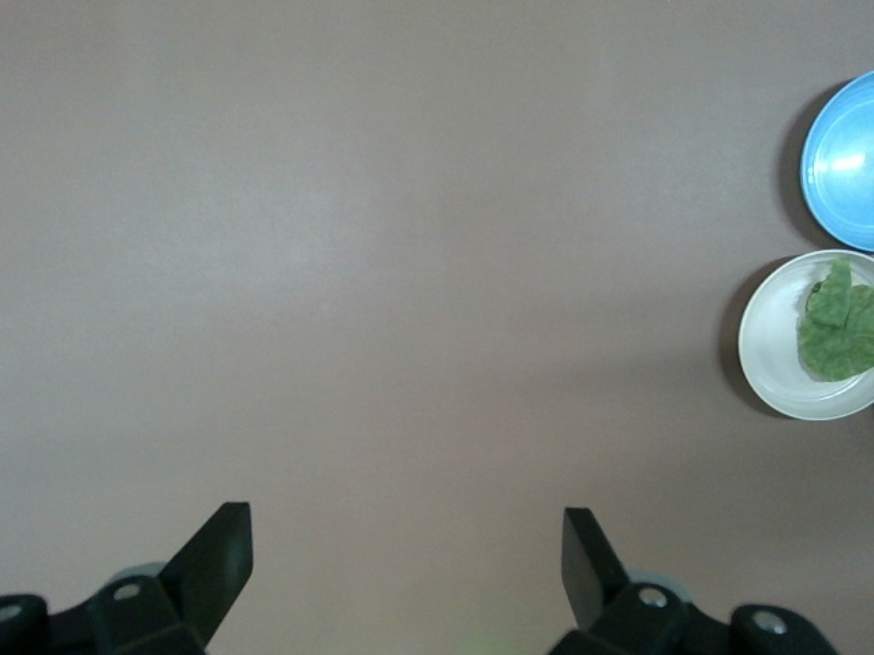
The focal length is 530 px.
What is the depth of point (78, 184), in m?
0.62
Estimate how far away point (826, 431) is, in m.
0.64
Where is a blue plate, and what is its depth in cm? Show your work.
Pixel: (839, 146)
Edge pixels: (837, 93), (837, 238)
Size in pixels = 238 − 93 = 145 px
Real size ≈ 15.6 cm
Distance = focal length × real size ÷ size in pixels = 530 × 15.6 ÷ 145 = 57.0 cm
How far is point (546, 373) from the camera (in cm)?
63.8
